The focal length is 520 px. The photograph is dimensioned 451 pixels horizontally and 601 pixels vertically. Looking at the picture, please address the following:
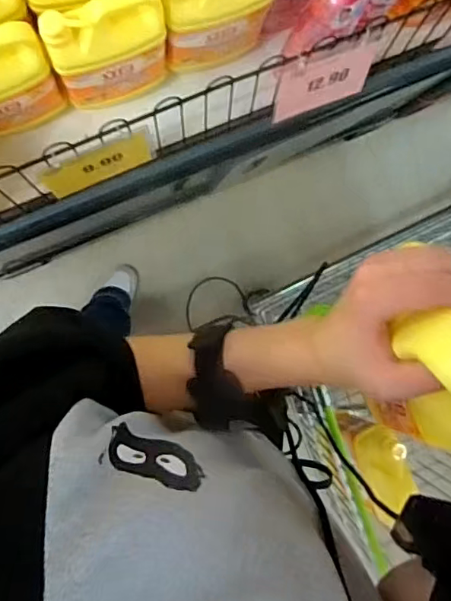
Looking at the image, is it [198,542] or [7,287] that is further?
[7,287]

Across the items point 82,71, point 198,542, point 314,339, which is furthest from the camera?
point 82,71

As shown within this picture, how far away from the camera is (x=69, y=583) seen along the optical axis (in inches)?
8.13

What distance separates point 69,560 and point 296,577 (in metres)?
0.157

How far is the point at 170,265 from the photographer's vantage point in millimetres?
1515

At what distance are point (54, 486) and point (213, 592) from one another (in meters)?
0.100

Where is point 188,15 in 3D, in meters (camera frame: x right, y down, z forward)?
(-0.045, -0.344, 0.592)

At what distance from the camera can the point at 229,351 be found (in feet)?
1.211

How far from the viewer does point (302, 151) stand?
137.3cm

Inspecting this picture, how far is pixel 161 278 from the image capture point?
1528 mm

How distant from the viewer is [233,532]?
0.999 ft

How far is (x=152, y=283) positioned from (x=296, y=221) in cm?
45.6

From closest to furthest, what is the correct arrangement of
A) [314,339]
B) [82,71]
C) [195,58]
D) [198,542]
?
[198,542] < [314,339] < [82,71] < [195,58]

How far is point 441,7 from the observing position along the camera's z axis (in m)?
0.673

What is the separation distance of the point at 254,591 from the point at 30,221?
0.642 metres

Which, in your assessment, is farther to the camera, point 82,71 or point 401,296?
point 82,71

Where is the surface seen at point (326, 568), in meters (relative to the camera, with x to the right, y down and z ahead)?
(0.059, 0.156, 0.334)

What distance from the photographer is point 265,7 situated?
63.3 cm

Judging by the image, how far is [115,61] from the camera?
0.614 metres

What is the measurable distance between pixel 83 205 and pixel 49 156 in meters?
0.213

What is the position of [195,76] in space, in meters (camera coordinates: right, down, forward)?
(-0.044, -0.339, 0.753)

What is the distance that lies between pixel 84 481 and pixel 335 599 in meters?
0.170

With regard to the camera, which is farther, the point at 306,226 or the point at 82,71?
the point at 306,226
